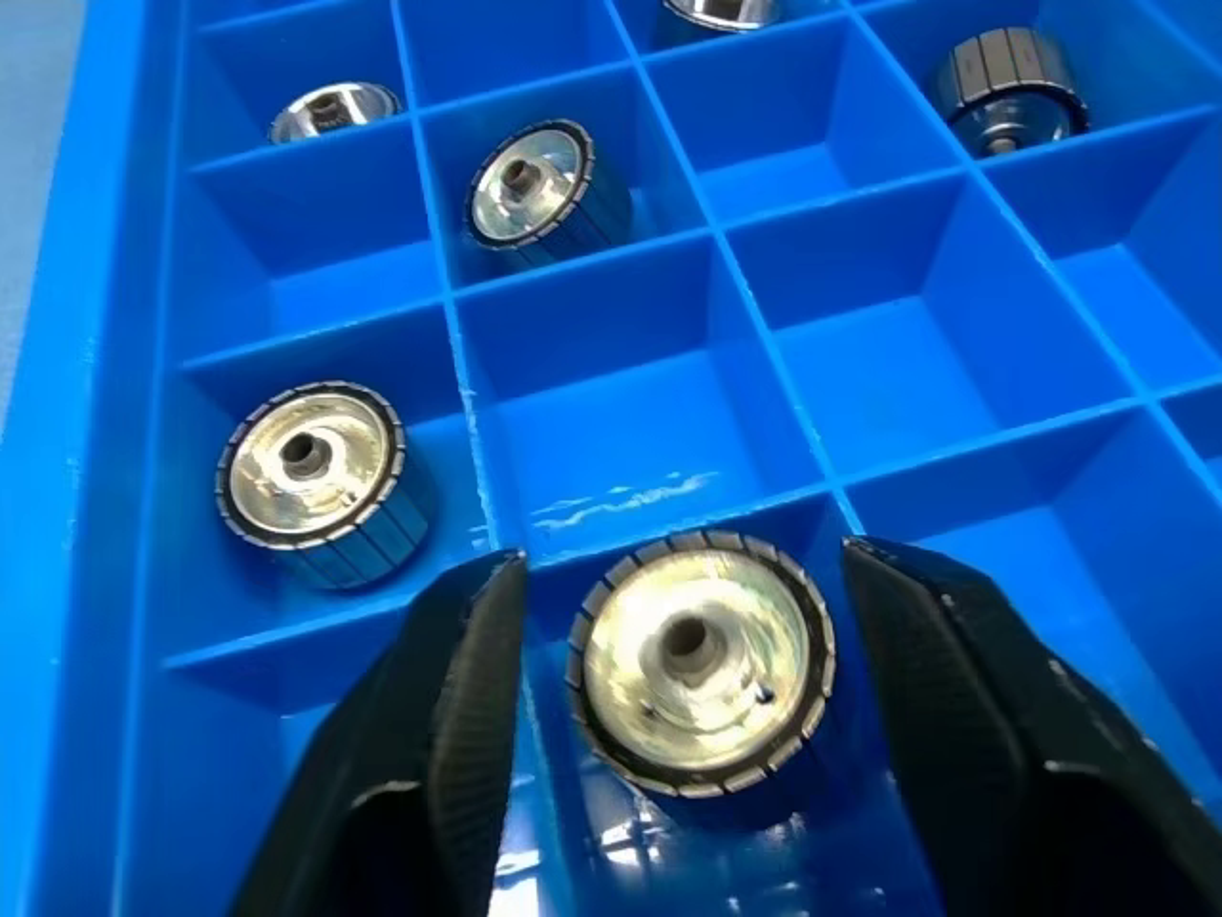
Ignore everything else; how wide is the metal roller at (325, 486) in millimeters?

~38 mm

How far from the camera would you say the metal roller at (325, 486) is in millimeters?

~127 mm

